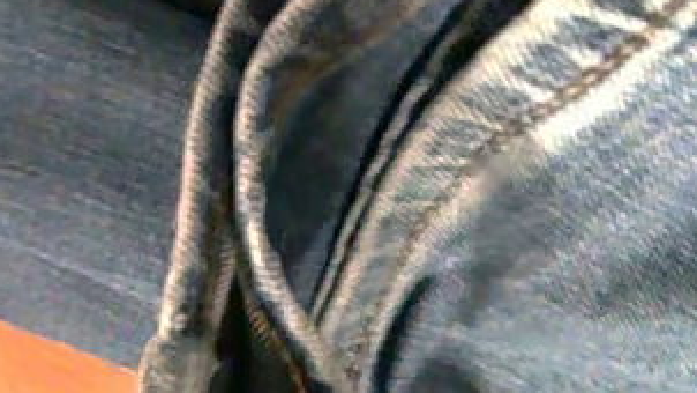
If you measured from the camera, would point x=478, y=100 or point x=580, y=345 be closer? point x=478, y=100
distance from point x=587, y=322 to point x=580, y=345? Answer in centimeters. 0.6
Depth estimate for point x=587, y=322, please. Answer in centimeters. 18.0
